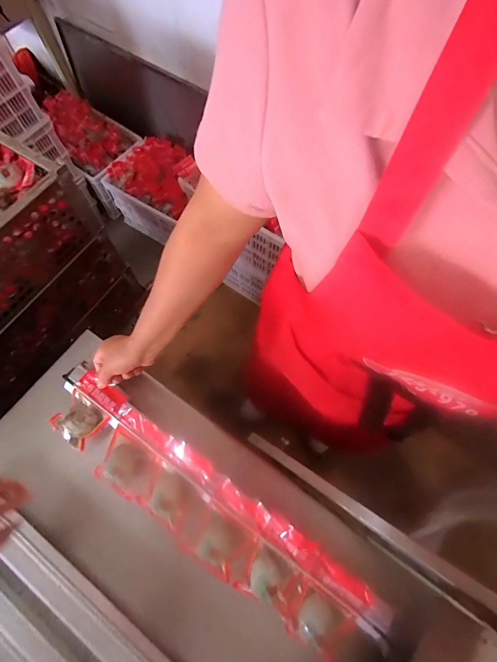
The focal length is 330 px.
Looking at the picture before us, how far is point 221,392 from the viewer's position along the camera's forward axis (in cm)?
126.0

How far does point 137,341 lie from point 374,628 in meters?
0.515

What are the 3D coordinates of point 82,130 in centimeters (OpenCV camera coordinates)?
(-75.2, -90.8, 151.5)

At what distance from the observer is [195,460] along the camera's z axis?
52.3 cm

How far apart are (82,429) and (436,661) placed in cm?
54.8

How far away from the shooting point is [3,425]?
559 millimetres

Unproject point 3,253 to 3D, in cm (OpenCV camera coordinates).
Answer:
(-41.4, -13.1, 56.4)

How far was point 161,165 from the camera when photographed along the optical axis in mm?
1412

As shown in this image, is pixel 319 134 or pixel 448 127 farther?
pixel 319 134

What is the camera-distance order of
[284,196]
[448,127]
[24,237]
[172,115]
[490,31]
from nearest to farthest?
[490,31], [448,127], [284,196], [24,237], [172,115]

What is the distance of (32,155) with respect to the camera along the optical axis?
1.935 ft

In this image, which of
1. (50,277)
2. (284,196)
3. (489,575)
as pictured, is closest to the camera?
(284,196)

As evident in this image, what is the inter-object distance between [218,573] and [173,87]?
171.0 cm

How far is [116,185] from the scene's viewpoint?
145.1cm

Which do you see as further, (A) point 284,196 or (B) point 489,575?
(B) point 489,575

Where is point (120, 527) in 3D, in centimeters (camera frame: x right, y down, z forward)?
(-23.7, 36.5, 62.0)

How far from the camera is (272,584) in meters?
0.459

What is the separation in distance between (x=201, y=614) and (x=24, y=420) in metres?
0.451

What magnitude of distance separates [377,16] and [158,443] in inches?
21.11

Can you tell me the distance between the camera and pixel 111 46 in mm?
1289

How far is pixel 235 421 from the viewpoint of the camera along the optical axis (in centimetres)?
122.5

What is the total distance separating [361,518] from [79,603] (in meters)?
0.427
